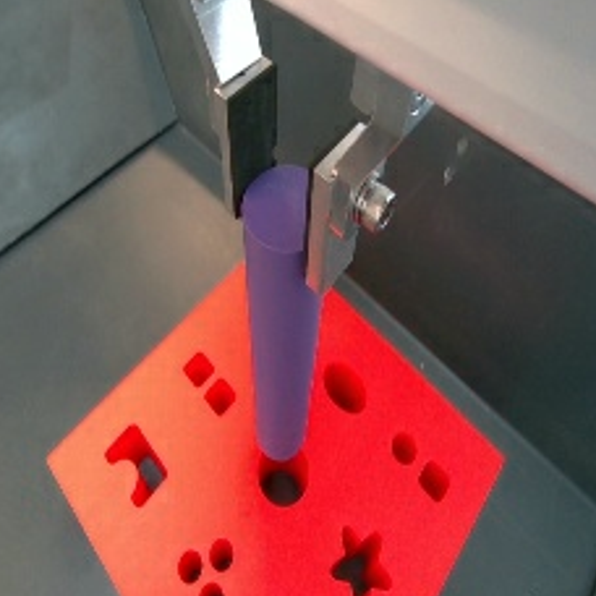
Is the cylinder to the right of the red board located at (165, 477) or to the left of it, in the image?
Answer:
right
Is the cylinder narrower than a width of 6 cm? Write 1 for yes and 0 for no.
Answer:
1
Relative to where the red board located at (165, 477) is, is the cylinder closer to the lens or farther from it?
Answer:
closer
